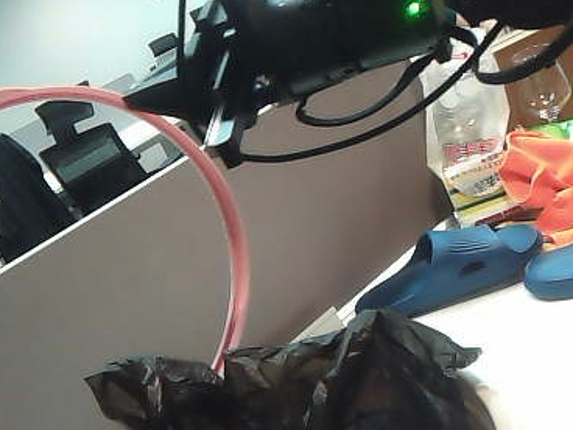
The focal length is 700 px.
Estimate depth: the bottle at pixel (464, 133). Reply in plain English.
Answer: It's roughly 112 centimetres from the lens.
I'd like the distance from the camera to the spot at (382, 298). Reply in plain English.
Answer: Estimated at 105 centimetres.
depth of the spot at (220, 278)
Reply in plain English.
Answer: 95 centimetres from the camera.
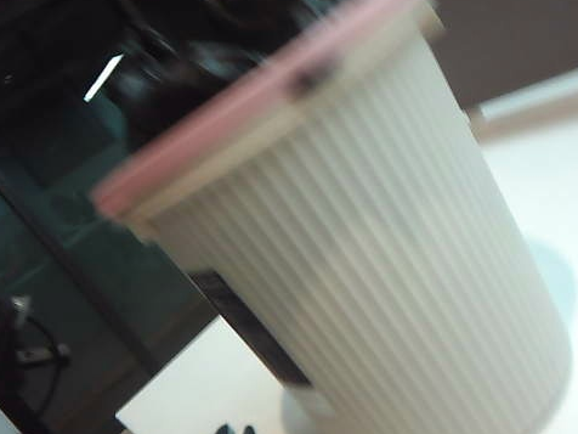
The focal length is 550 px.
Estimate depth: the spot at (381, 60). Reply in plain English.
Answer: It's roughly 28 centimetres from the lens.
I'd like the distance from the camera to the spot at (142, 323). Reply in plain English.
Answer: Estimated at 359 centimetres.
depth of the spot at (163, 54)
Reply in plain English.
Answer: 37 centimetres from the camera.
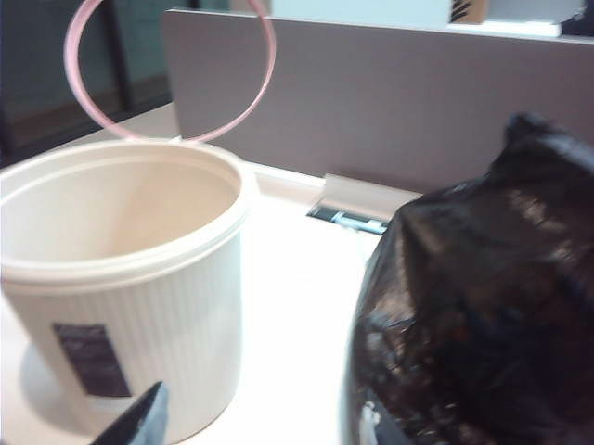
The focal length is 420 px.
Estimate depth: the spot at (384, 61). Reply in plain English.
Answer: It's roughly 75 centimetres from the lens.
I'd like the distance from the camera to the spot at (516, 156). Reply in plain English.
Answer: Estimated at 36 centimetres.
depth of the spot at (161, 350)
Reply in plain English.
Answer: 36 centimetres from the camera.
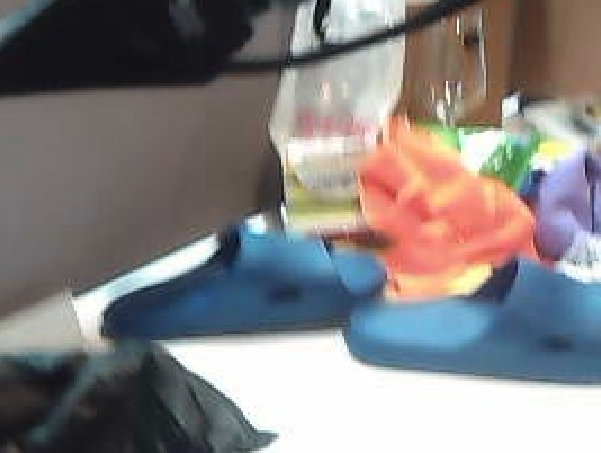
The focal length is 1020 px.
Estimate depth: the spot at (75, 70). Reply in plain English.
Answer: It's roughly 34 centimetres from the lens.
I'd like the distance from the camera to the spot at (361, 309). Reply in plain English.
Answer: Estimated at 95 centimetres.
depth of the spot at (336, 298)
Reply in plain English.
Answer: 96 centimetres from the camera.
